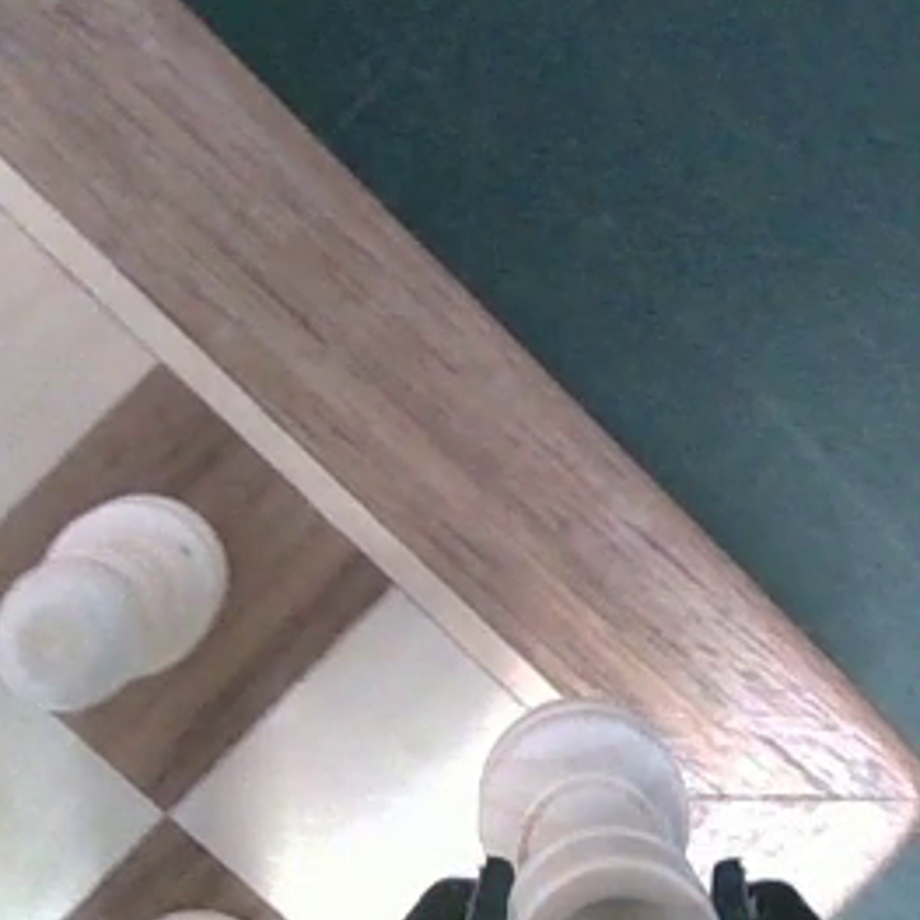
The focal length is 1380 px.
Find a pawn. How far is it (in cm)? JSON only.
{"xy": [582, 799], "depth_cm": 9.4}
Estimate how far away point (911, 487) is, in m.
0.158
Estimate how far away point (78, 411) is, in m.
0.124
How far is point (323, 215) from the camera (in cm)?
12.4
